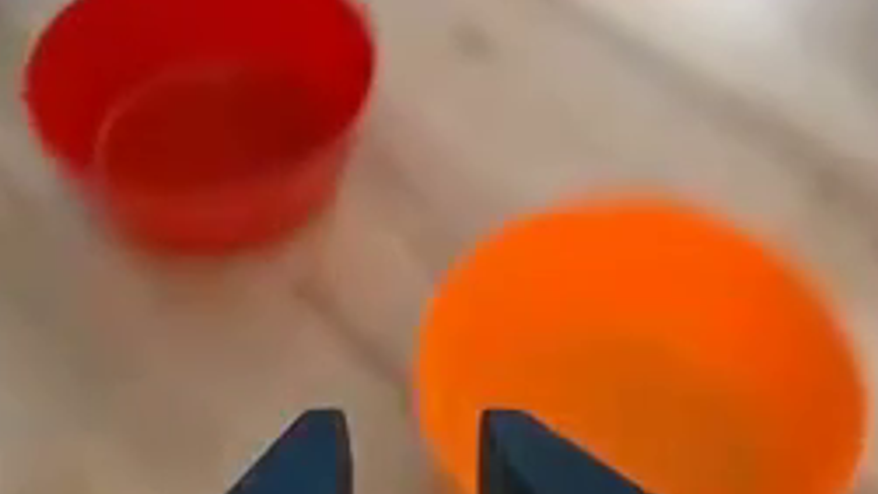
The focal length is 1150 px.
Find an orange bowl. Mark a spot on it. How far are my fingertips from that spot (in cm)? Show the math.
Where the fingertips would meet: pixel (443, 472), depth ≈ 10.9 cm
Orange bowl: pixel (627, 324), depth ≈ 35.8 cm
Ahead = object depth - fingertip depth = 35.8 - 10.9 = 24.9 cm
Right of the fingertips ≈ 8.2 cm
Down from the fingertips ≈ -0.4 cm
Straight-line distance = √(ahead² + right² + down²) = √(24.9² + 8.2² + (-0.4)²) = 26.2 cm
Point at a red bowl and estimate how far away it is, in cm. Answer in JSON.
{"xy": [201, 71], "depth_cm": 43.9}
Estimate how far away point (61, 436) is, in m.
0.356
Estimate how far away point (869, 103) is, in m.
0.416
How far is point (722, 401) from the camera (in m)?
0.346
